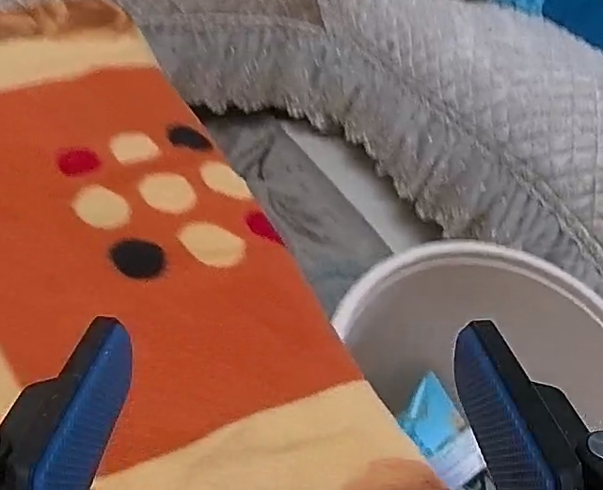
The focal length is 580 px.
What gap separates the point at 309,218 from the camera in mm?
1112

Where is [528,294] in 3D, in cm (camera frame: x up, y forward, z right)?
(-4.3, 45.0, 18.5)

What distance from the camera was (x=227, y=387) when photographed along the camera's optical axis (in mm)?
248

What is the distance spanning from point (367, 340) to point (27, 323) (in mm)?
267

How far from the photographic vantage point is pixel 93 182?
33.5 centimetres

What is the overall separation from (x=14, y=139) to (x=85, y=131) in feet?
0.165

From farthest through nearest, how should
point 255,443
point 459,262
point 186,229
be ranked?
1. point 459,262
2. point 186,229
3. point 255,443

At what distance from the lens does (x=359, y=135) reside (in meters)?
1.179

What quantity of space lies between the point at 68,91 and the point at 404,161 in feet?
2.434

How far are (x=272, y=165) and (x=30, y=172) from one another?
0.895m

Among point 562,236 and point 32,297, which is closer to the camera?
point 32,297

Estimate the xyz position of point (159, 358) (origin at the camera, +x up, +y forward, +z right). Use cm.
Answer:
(-5.2, 25.5, -6.4)

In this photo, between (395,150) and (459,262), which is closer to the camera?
(459,262)

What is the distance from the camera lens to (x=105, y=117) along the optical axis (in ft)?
1.275

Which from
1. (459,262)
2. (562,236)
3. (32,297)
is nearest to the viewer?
(32,297)

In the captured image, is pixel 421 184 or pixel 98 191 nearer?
pixel 98 191

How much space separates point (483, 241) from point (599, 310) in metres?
0.477

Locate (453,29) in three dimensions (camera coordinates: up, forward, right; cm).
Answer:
(36.9, 93.3, 26.7)

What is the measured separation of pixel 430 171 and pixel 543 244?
0.897 ft

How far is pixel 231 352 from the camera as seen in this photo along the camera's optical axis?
0.264 metres

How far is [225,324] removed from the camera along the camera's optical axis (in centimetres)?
27.5

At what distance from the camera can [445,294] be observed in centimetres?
45.7

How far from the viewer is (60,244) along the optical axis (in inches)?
11.63
